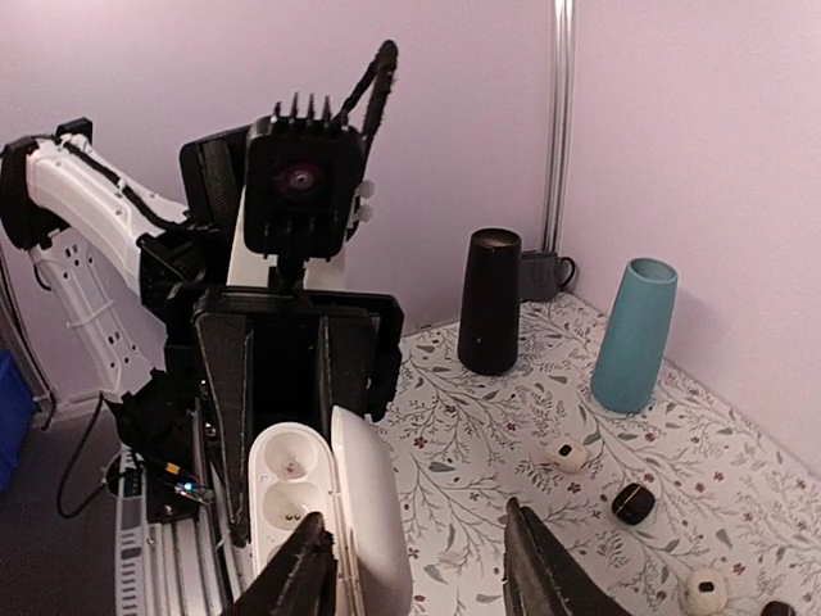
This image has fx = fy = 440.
toward the white charging case at x=298, y=478, the camera-relative depth direction for the dark cylinder: closer
Since the dark cylinder won't move, the white charging case at x=298, y=478 must go to the right in the image to meet it.
Looking at the image, the white charging case at x=298, y=478 is positioned relative to the dark cylinder in this vertical direction: down.
